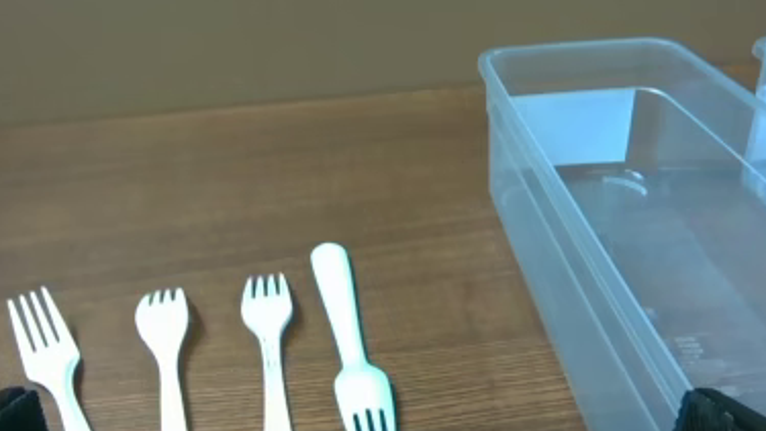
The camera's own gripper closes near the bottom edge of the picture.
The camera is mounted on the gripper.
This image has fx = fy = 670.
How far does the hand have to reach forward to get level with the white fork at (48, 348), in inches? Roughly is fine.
The fingertips would draw even with the white fork at (48, 348) after a forward move of 8 inches.
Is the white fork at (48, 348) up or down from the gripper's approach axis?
In the gripper's own frame, the vertical direction toward the white fork at (48, 348) is down.
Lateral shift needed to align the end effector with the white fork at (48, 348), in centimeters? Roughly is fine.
The left/right gap between the gripper fingers and the white fork at (48, 348) measures 17 centimeters to the left.
